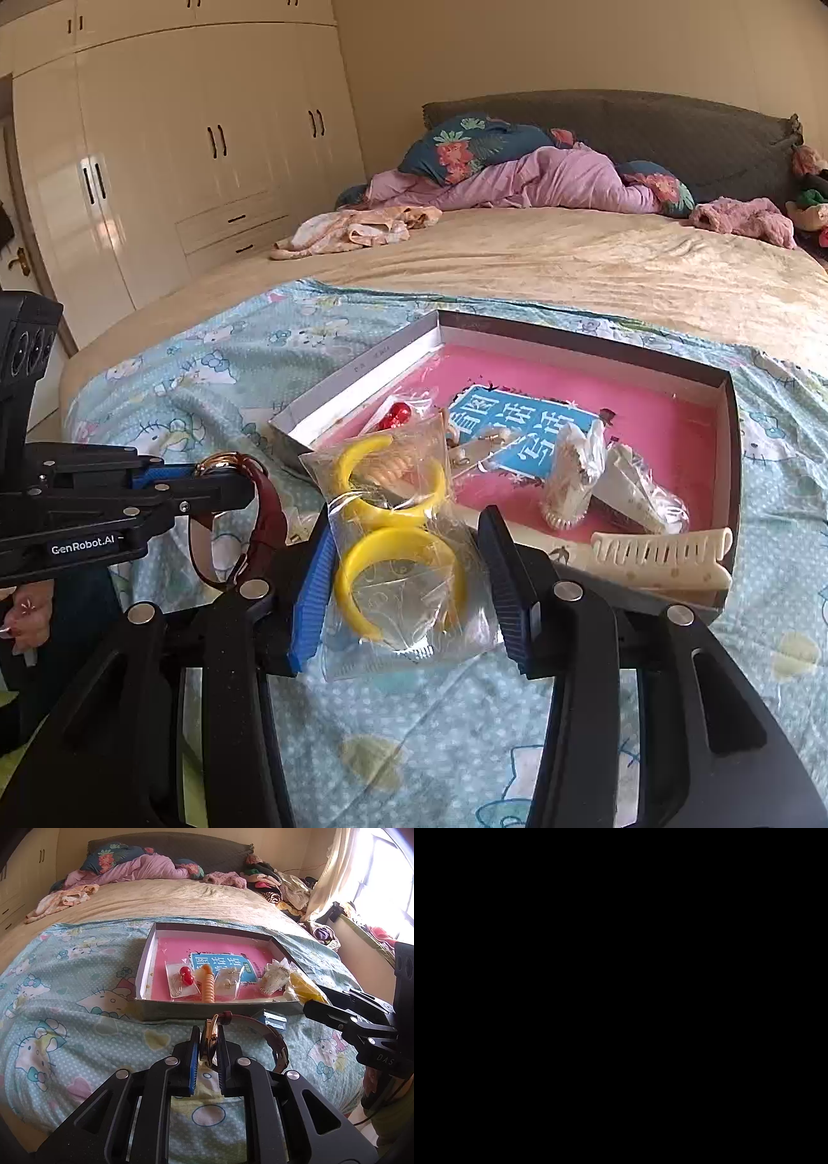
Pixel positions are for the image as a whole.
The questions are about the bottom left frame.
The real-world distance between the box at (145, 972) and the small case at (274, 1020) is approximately 19.6 centimetres.
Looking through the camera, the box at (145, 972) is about 22.6 centimetres away.
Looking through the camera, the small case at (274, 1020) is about 19.7 centimetres away.
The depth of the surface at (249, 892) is 115.6 centimetres.
